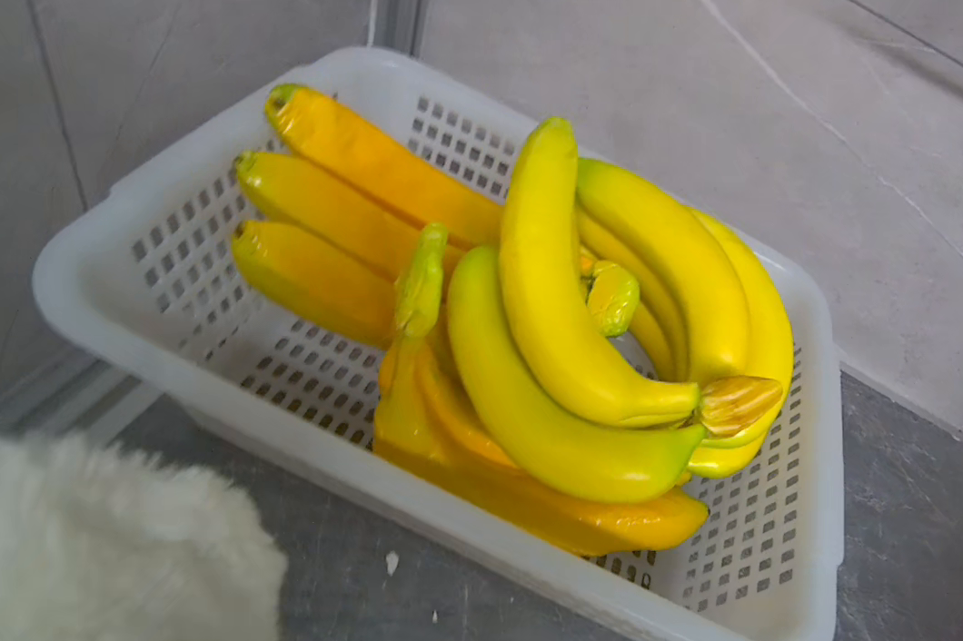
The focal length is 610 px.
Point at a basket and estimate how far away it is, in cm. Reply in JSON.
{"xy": [143, 293], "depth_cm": 26.0}
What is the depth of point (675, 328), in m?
0.345
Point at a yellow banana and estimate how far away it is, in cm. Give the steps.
Position in the image: (580, 369)
Edges: (512, 177), (635, 428)
Size in pixels = √((635 − 512)² + (428 − 177)²) = 280 px
Physical size ≈ 13.1 cm
Distance from the camera = focal length × physical size / size in pixels = 610 × 13.1 / 280 = 28.5 cm
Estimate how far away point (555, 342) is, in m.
0.263
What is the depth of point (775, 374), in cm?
32.3
